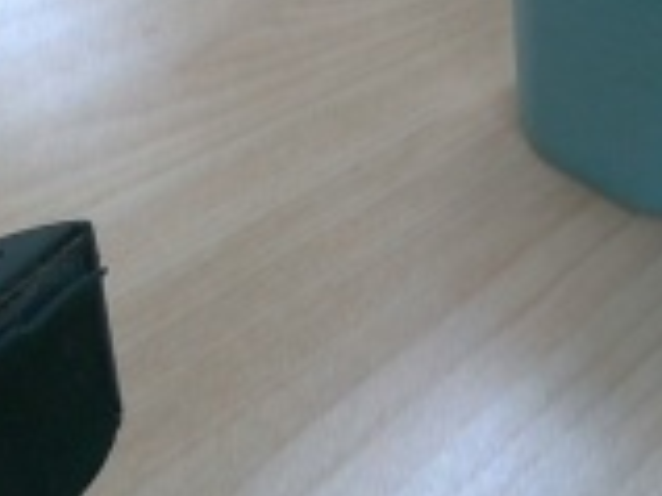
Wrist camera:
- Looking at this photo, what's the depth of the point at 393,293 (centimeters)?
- 20.2 centimeters
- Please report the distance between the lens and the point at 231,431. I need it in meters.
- 0.186 meters
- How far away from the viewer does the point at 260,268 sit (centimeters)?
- 20.9 centimeters
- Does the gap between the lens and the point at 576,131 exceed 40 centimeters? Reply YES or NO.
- NO
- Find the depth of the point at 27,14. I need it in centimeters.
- 26.8 centimeters
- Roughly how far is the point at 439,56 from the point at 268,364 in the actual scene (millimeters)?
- 101 millimeters
